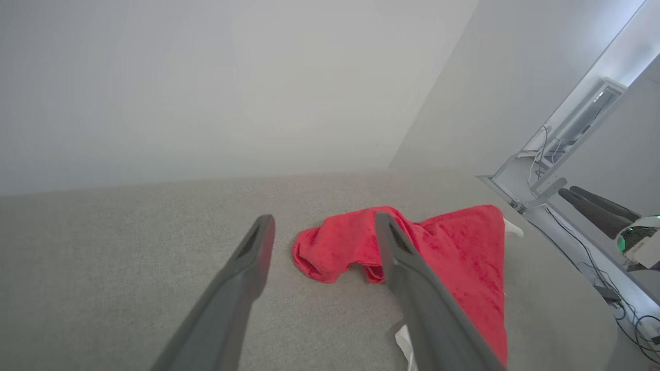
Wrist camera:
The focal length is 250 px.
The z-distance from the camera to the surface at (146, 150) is 501 millimeters.
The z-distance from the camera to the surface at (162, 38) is 380 millimeters.
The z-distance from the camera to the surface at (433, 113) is 824 millimeters.
